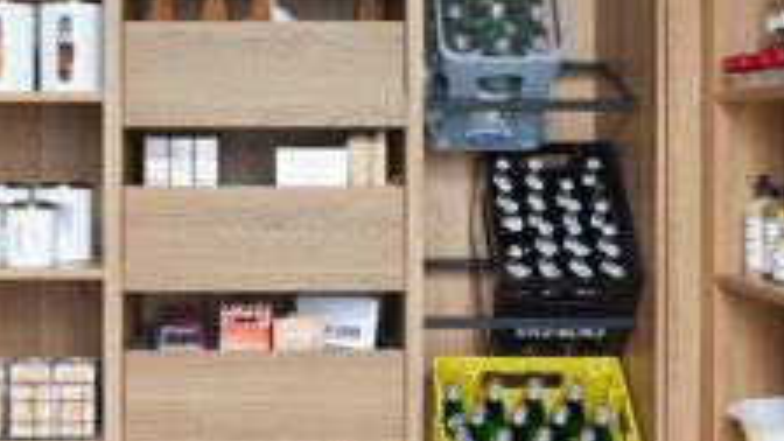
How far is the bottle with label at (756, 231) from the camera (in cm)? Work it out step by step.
Opposite edges: (761, 173), (752, 276)
Real size: about 20.0 cm
Size in pixels = sqrt((761 - 752)^2 + (276 - 173)^2) = 103 px
Focal length: about 1230 px
Depth = focal length * real size / size in pixels = 1230 * 20.0 / 103 = 238.8 cm
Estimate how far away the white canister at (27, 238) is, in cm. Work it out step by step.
Opposite edges: (30, 200), (30, 268)
Real size: about 14.0 cm
Size in pixels = 268 - 200 = 68 px
Depth = focal length * real size / size in pixels = 1230 * 14.0 / 68 = 253.2 cm
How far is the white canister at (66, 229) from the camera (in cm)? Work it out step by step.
Opposite edges: (64, 183), (64, 267)
Real size: about 17.7 cm
Size in pixels = 267 - 183 = 84 px
Depth = focal length * real size / size in pixels = 1230 * 17.7 / 84 = 259.2 cm
